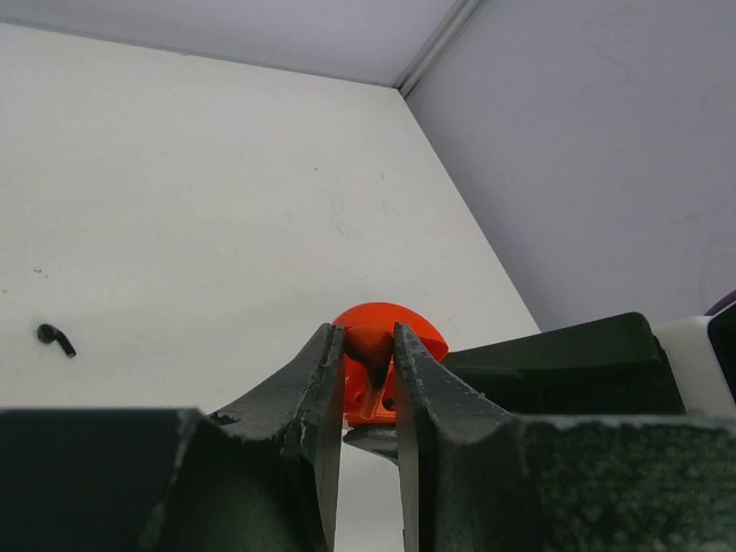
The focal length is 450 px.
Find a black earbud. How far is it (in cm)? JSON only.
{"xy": [47, 332], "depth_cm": 33.9}
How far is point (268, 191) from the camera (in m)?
0.539
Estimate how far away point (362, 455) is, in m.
0.438
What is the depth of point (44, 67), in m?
0.457
